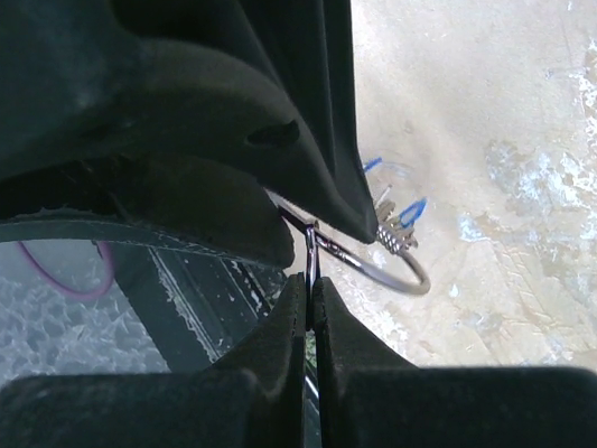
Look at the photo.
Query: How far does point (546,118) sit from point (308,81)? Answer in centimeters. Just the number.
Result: 25.6
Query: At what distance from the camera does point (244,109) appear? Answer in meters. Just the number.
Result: 0.061
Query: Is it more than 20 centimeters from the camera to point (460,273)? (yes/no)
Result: Yes.
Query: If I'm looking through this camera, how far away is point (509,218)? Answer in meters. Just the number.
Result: 0.308
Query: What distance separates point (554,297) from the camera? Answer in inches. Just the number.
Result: 12.1
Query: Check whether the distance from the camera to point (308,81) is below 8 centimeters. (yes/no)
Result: No.
